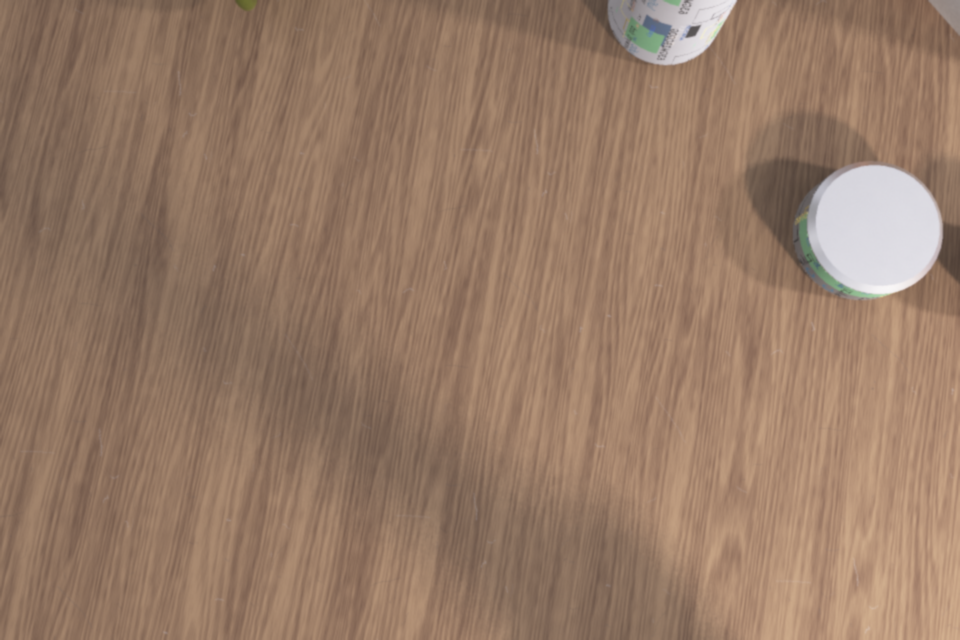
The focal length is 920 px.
What is the depth value of the spot at (736,390)? Round it. Tell me briefly. Answer: Its depth is about 59cm.
Does the gap between the lens and the can seen at (867,231) exceed 30cm? True or false? Answer: True.
camera to the spot at (631,24) distance pls
Round it. Tell me briefly. Answer: Roughly 59cm from the viewpoint.
camera to the spot at (274,103) distance pls
Round it. Tell me briefly. Answer: The spot at (274,103) sits about 62cm away.
Checking: how far is the spot at (895,277) from my camera right now? Round it. Tell me briefly. Answer: Close to 57cm.
Find the distance between the spot at (167,308) and the camera. Round it. Tell me briefly. Answer: Approximately 60cm.
